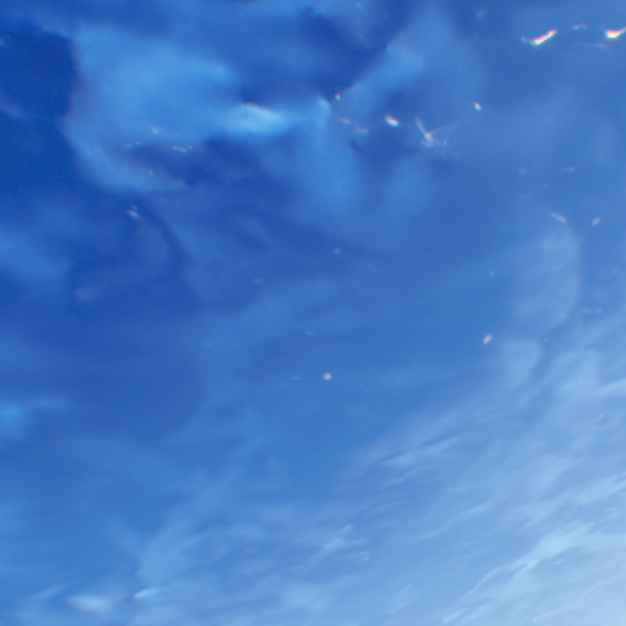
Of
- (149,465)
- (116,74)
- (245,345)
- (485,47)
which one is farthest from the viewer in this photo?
(149,465)

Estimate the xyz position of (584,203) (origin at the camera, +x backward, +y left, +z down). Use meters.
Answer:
(-11.14, -4.26, -1.64)

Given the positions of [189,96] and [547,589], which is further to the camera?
[547,589]

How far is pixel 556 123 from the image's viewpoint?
389 inches

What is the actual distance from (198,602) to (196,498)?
13.5 feet

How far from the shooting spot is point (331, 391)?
1196cm

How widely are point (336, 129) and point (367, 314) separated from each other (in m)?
3.10

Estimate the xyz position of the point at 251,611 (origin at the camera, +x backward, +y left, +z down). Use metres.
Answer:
(-16.58, 1.50, 7.30)

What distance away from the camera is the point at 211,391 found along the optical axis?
10.9 meters

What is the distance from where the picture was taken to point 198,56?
25.3ft

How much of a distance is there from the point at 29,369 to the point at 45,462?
6.18 feet

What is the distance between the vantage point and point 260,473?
1279cm

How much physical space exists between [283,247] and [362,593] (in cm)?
1244

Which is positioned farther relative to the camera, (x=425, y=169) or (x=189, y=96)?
(x=425, y=169)

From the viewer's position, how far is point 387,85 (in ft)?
28.3

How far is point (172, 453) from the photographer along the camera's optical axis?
11.5m

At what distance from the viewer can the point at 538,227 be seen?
11.1 meters

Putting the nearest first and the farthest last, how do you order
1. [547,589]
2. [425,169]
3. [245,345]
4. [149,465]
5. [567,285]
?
[425,169], [245,345], [149,465], [567,285], [547,589]

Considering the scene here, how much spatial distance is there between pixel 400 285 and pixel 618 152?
12.3 feet

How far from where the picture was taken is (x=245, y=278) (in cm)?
971

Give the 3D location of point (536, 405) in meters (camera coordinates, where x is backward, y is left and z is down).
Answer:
(-14.93, -4.89, 2.03)

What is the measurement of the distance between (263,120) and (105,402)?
14.6 feet

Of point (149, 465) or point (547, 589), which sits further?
point (547, 589)
